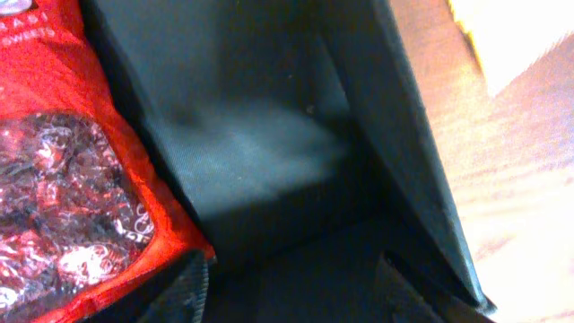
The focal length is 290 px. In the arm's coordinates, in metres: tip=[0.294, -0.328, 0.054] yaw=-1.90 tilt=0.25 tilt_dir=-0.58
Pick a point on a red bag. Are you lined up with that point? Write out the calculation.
Red bag: pixel (86, 245)
Going straight down, the gripper lands at: (280, 201)
Gap right in the picture ~ -0.085 m
Gap up in the picture ~ -0.009 m
Picture right, in the arm's axes = (cos(yaw), sin(yaw)) = (cos(-1.90), sin(-1.90)) = (-0.323, -0.946)
Picture up, in the arm's axes = (-sin(yaw), cos(yaw)) = (0.946, -0.323)
Move = gap right * picture right + gap up * picture up = -0.085 * (-0.323, -0.946) + (-0.009) * (0.946, -0.323) = (0.019, 0.083) m
Target = tip + move = (0.294, -0.328) + (0.019, 0.083) = (0.313, -0.245) m
Length of the move = sqrt(0.019**2 + 0.083**2) = 0.085 m
Lined up (within 0.02 m)? 0.085 >= 0.02, so no
